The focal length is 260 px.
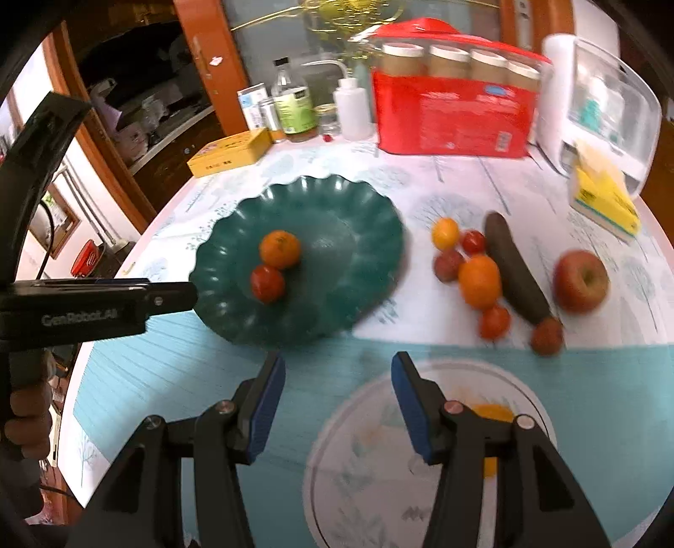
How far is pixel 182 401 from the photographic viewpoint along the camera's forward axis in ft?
0.678

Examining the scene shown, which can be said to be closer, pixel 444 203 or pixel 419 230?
pixel 419 230

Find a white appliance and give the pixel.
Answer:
[602,105]

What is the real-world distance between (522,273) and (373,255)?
0.147 metres

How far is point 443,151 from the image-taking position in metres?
0.362

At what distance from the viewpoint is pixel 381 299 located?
23.6 cm

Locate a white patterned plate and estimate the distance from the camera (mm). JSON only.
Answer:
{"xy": [362, 463], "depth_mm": 158}

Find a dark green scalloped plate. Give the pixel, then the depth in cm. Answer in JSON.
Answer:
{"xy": [362, 253], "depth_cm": 26.4}

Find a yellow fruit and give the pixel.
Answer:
(490, 415)

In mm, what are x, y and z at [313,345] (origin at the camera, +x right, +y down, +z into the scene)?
(-22, 48, 222)

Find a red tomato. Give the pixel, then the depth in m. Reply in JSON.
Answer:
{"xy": [267, 283], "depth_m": 0.233}

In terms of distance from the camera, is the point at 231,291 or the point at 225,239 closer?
the point at 231,291

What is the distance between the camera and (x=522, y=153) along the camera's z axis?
335mm

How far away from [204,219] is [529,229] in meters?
0.485

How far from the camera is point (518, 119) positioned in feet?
0.896

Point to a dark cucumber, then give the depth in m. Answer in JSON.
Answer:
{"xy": [516, 269], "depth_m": 0.193}

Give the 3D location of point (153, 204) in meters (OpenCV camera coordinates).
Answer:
(-0.947, -0.437, 1.016)

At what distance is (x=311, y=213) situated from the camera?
12.49 inches

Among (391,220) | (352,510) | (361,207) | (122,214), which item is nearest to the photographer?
(352,510)

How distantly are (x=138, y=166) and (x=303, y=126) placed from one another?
104.5 centimetres

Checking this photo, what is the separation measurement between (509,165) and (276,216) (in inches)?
15.70

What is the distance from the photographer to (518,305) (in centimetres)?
18.8

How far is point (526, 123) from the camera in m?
0.274
